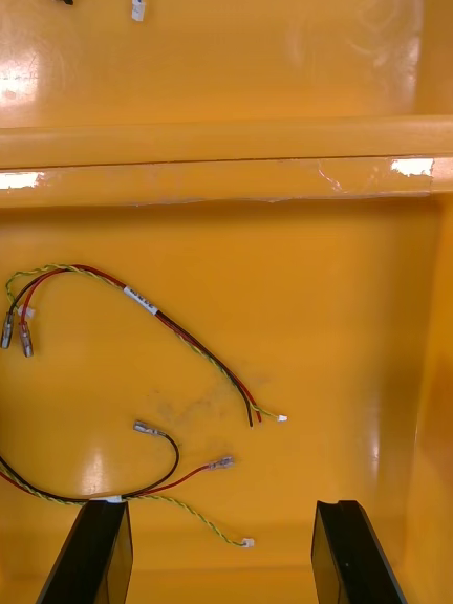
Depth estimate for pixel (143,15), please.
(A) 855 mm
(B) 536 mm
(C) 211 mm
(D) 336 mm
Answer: C
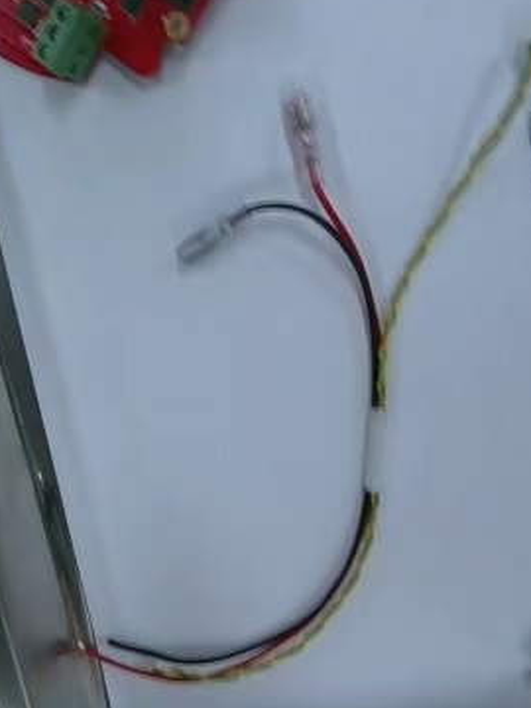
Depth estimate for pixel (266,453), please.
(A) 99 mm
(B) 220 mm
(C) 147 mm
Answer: B
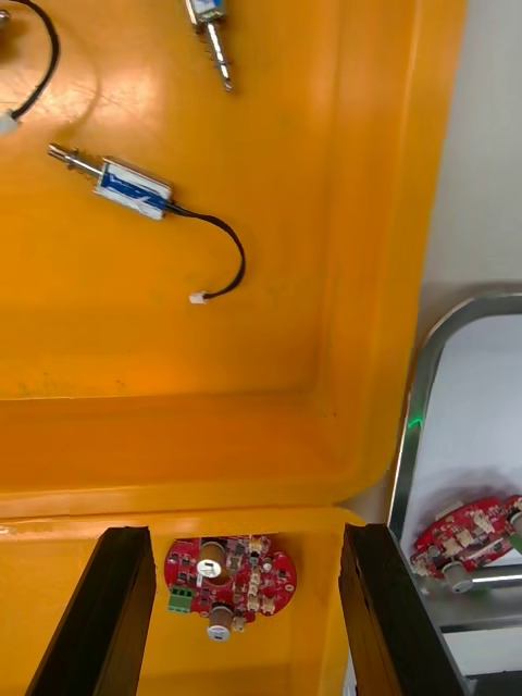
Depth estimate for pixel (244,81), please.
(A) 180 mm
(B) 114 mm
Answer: A
